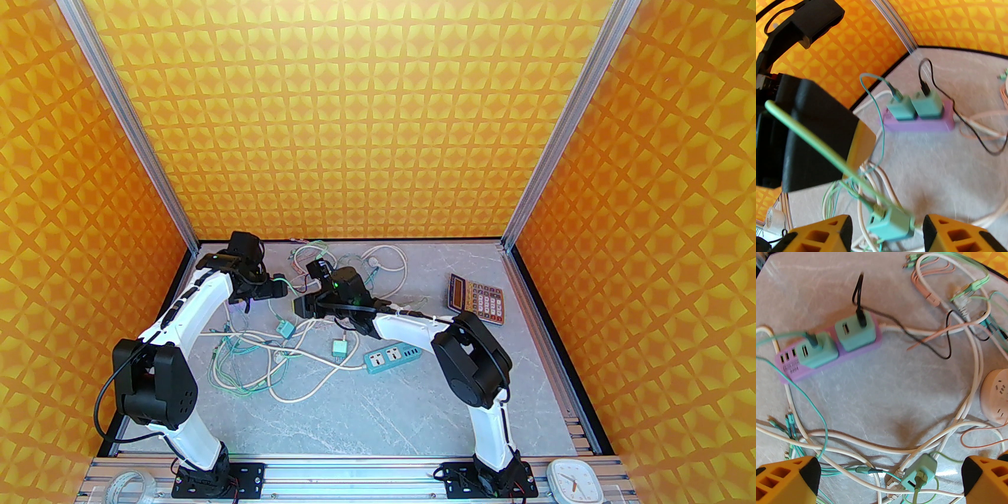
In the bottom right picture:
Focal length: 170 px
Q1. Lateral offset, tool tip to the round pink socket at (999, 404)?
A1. Estimate: 20.0 cm to the right.

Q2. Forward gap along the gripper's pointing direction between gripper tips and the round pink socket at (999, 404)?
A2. About 11.6 cm.

